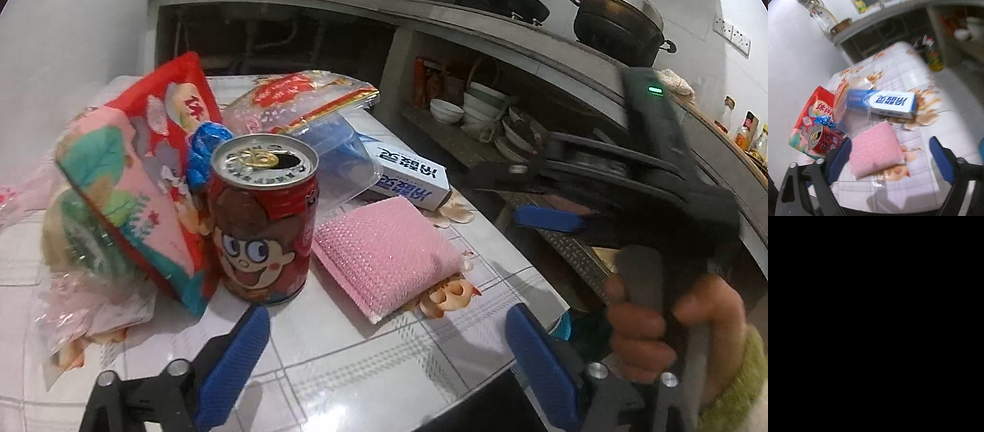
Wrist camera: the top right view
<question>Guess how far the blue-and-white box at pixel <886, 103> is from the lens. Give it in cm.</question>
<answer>Around 21.2 centimeters.</answer>
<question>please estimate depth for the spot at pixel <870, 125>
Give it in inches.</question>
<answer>It's roughly 10.3 inches from the lens.</answer>
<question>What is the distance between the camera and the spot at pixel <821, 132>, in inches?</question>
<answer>Looks like 7.4 inches.</answer>
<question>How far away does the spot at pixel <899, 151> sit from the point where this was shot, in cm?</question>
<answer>Around 16.1 centimeters.</answer>
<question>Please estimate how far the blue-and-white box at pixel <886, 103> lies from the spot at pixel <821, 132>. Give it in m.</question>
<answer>That's roughly 0.141 meters.</answer>
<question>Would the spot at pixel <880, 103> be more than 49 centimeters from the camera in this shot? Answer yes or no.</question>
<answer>no</answer>
